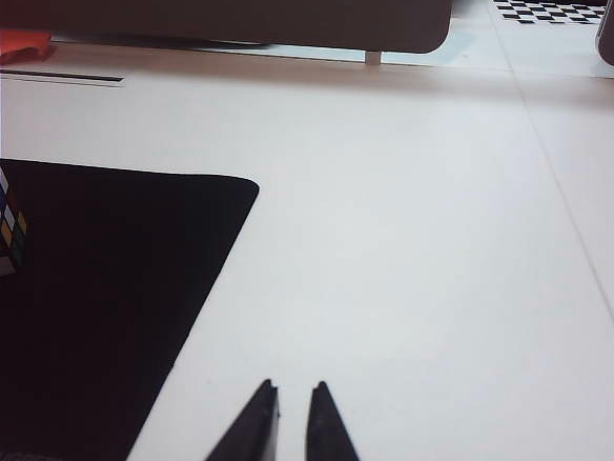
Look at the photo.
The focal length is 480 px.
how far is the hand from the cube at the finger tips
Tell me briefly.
Estimated at 33.2 centimetres.

